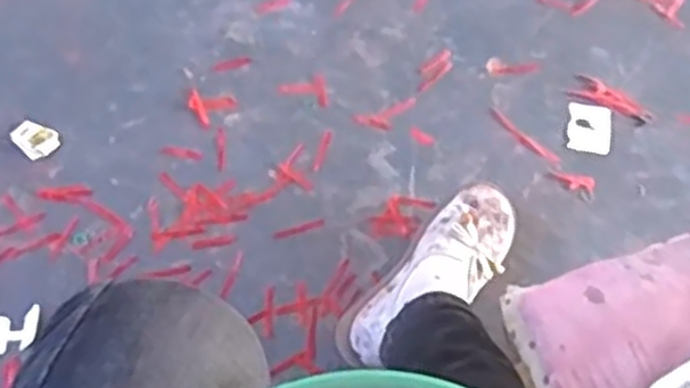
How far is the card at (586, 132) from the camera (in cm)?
101.8
